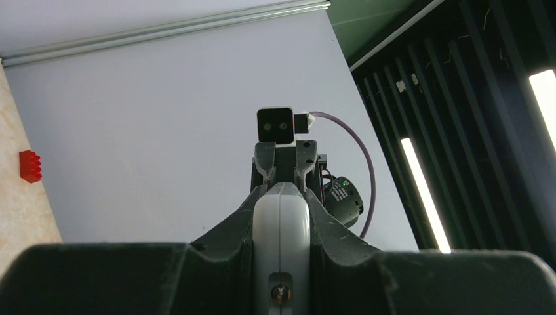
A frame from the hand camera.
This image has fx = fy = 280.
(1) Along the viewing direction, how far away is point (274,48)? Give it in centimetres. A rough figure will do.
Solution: 92
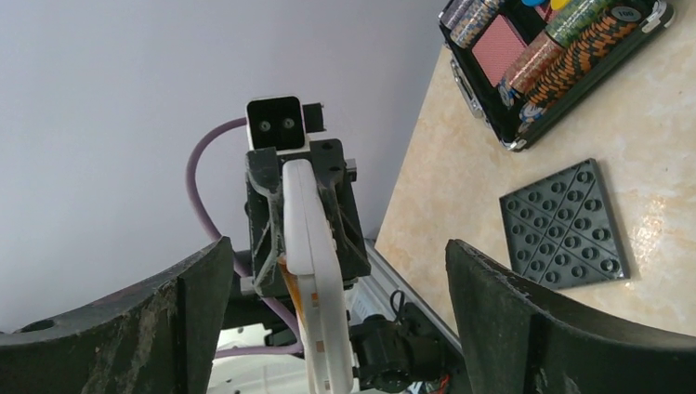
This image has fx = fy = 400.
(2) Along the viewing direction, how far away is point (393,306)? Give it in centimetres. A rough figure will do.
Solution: 68
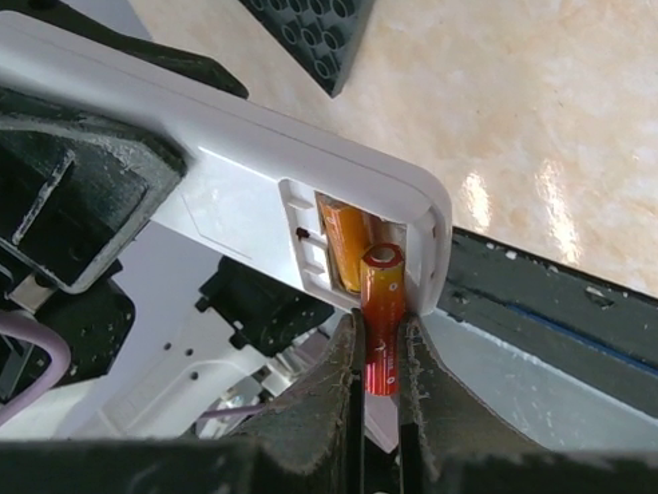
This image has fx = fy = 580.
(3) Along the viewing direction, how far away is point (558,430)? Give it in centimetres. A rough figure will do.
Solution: 51
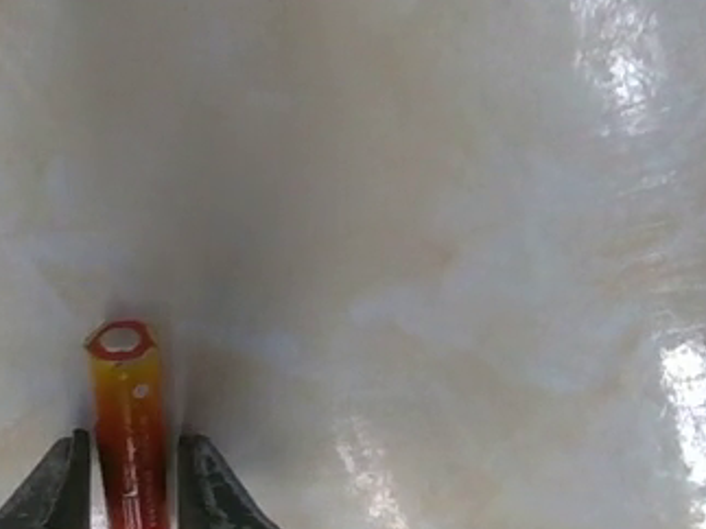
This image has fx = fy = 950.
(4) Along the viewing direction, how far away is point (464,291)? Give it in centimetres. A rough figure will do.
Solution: 13
